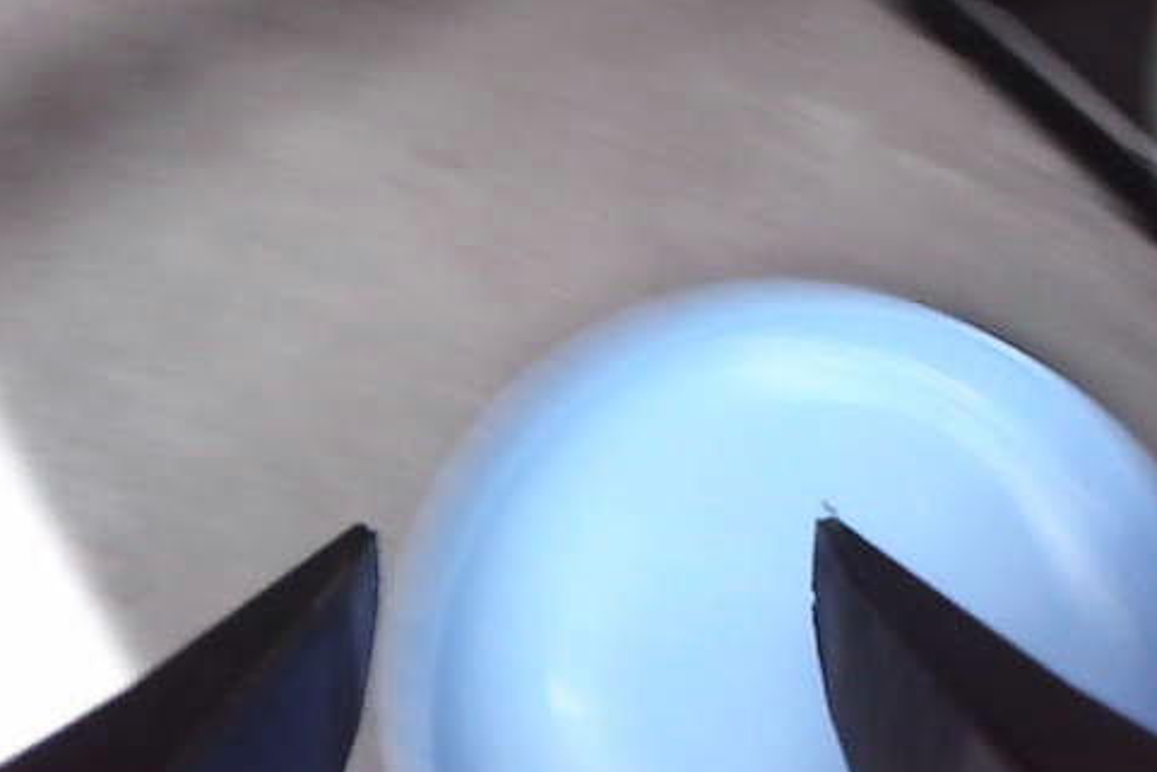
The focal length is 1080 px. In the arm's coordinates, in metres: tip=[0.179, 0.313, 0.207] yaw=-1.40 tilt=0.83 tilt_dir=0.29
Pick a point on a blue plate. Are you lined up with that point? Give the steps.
Blue plate: pixel (604, 710)
Spot straight below the gripper: (675, 710)
Offset right in the picture ≈ -0.018 m
Offset up in the picture ≈ 0.000 m
Picture right, in the arm's axes = (cos(yaw), sin(yaw)) = (cos(-1.40), sin(-1.40)) = (0.170, -0.985)
Picture up, in the arm's axes = (-sin(yaw), cos(yaw)) = (0.985, 0.170)
Move = offset right × picture right + offset up × picture up = -0.018 × (0.170, -0.985) + 0.000 × (0.985, 0.170) = (-0.003, 0.018) m
New position = tip + move = (0.179, 0.313) + (-0.003, 0.018) = (0.176, 0.331) m
Distance to move = √((-0.003)² + 0.018²) = 0.018 m
Lined up (within 0.02 m)? 0.018 < 0.02, so yes
